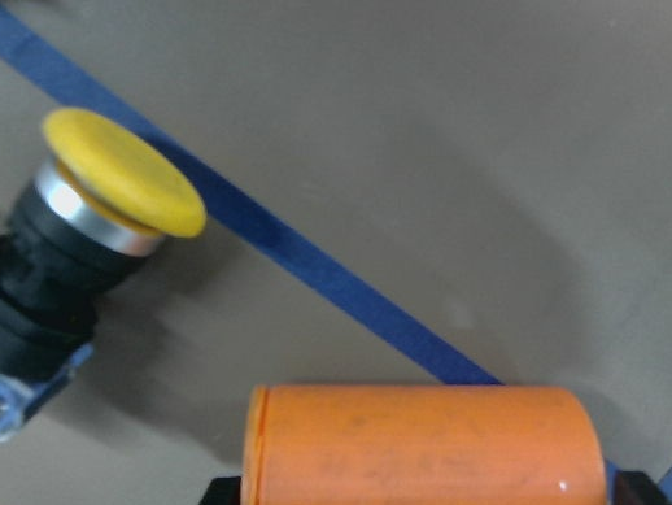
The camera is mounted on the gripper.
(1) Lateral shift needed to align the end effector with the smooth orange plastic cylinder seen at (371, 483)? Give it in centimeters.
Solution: left by 1.3
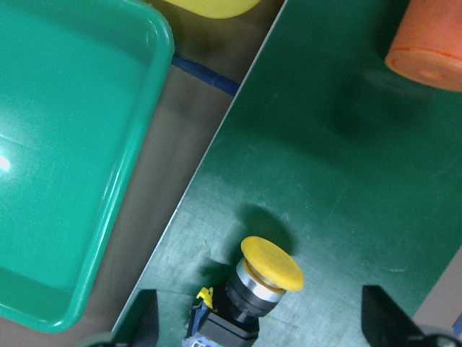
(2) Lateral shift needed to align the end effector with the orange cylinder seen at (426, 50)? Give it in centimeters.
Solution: right by 6.8
